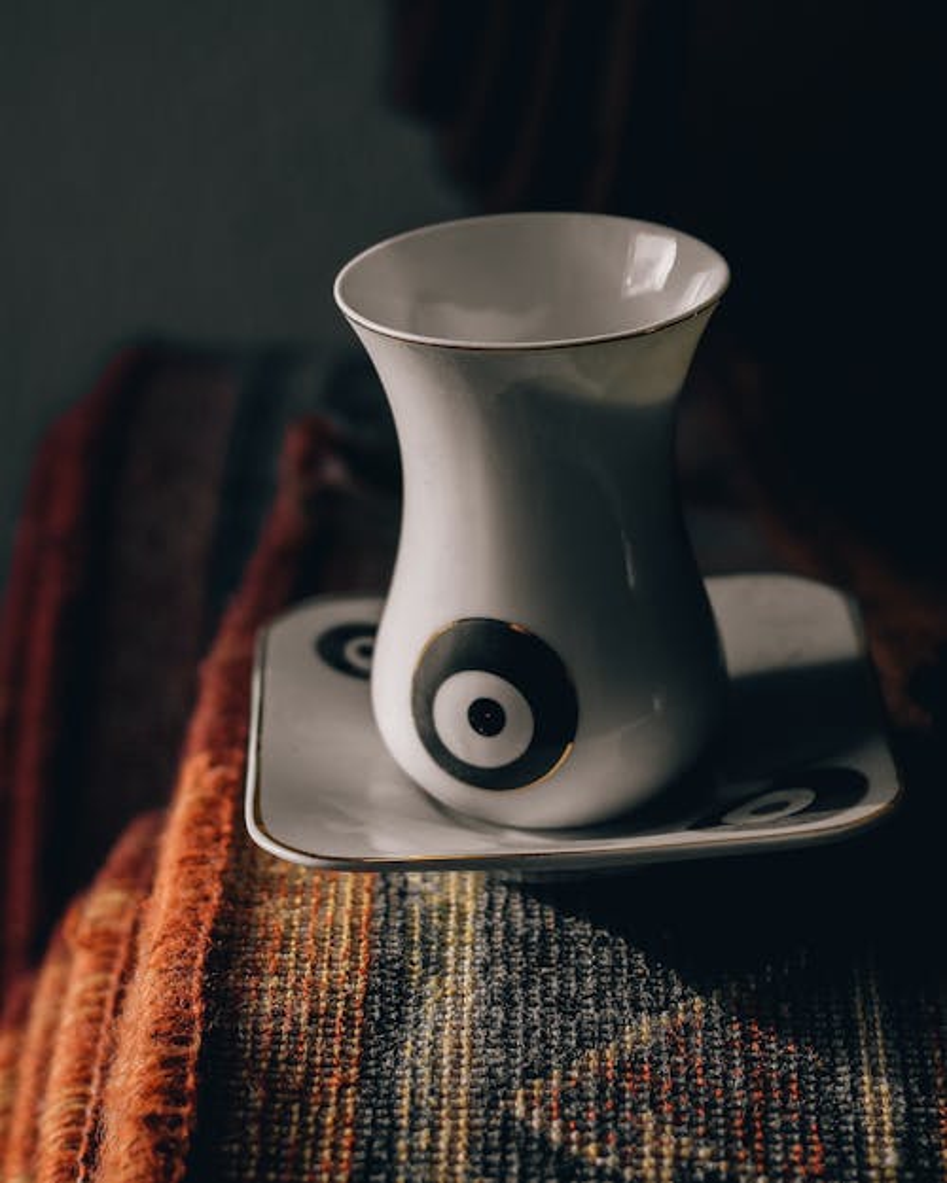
Are the camera and point <461, 409> more than 0.2 m apart?
Answer: yes
the depth at the white square saucer in m?
Answer: 0.335
Tell me the distance between the camera and the cup rim. [m]
Answer: 0.307
From the camera, how far is the white porcelain cup in m?
Answer: 0.322
need distance the cup rim near <525, 343> to the white square saucer near <718, 807>
[m]
Answer: 0.084
